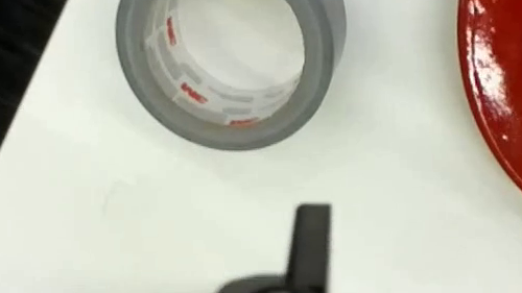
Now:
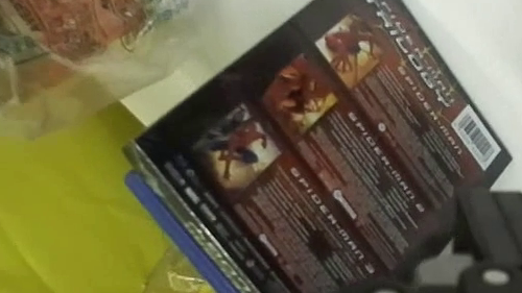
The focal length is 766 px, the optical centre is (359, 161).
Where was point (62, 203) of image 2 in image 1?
out of view
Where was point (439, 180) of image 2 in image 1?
out of view
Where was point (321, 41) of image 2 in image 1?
out of view
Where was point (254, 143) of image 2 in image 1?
out of view
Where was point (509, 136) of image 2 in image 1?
out of view
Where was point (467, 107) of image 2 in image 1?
out of view
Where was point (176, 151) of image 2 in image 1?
out of view
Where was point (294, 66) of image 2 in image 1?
out of view
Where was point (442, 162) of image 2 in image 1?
out of view
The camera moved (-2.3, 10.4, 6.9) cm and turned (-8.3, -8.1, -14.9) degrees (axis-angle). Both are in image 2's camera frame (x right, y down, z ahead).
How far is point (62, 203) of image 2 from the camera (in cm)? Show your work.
In image 1: out of view, so can't triangulate
Estimated depth ≈ 44.0 cm
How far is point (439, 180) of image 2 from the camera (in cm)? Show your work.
In image 1: out of view, so can't triangulate
Estimated depth ≈ 39.9 cm
